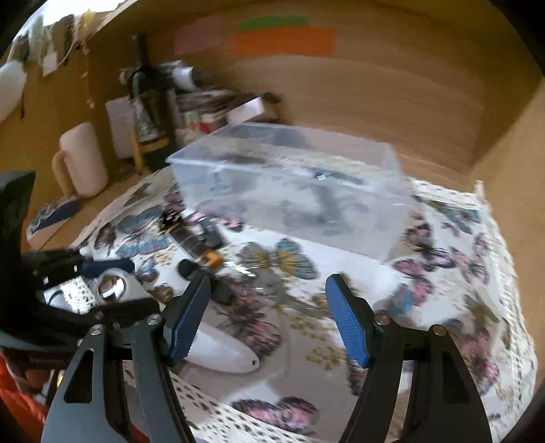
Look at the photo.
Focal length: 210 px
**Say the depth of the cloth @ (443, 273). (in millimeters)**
170 millimeters

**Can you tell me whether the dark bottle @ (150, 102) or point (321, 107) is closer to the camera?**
the dark bottle @ (150, 102)

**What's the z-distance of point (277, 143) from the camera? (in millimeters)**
334 millimeters

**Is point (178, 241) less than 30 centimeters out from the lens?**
yes

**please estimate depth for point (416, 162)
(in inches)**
12.9 inches

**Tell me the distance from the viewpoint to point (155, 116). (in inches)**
11.7 inches

